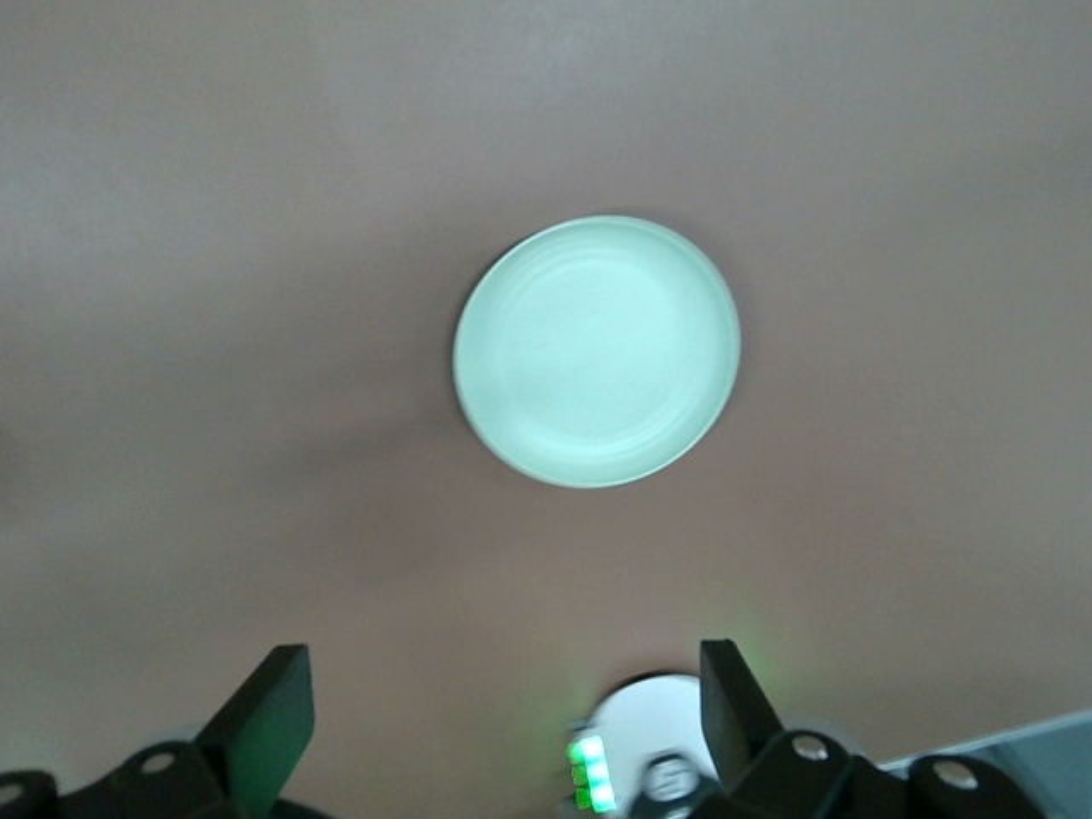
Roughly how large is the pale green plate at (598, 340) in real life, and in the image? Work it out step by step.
True size ≈ 23.1 cm
Edges: (468, 416), (726, 287)
Size in pixels = √((726 − 468)² + (416 − 287)²) = 288 px
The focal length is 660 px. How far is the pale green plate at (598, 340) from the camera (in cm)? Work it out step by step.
Distance from the camera = focal length × true size / size in pixels = 660 × 23.1 / 288 = 52.9 cm
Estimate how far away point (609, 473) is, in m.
0.58
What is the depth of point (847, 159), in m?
0.50
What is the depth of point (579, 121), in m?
0.47
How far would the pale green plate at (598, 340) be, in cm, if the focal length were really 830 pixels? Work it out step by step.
Distance from the camera = focal length × true size / size in pixels = 830 × 23.1 / 288 = 66.6 cm
